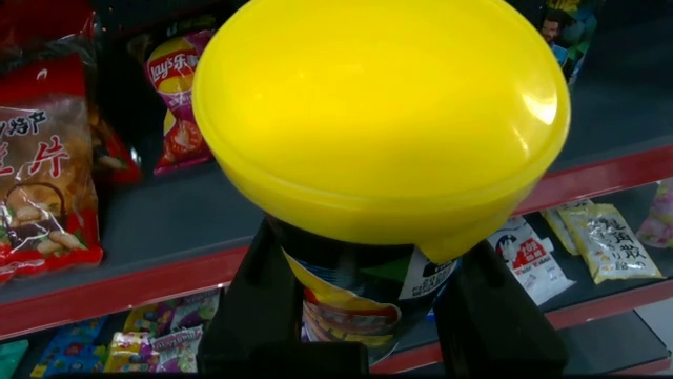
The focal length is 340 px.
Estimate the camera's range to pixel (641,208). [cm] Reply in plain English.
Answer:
Seen from the camera, pixel (641,208) lies at a depth of 77.6 centimetres.
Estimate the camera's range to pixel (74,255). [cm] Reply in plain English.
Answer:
Seen from the camera, pixel (74,255) lies at a depth of 36.2 centimetres.
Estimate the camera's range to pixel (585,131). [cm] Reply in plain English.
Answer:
Seen from the camera, pixel (585,131) lies at a depth of 40.0 centimetres.
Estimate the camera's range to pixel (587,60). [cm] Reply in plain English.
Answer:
Seen from the camera, pixel (587,60) lies at a depth of 52.6 centimetres.
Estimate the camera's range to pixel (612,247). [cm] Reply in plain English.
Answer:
Seen from the camera, pixel (612,247) lies at a depth of 72.6 centimetres.
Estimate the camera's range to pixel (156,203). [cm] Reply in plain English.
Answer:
Seen from the camera, pixel (156,203) lies at a depth of 42.8 centimetres.
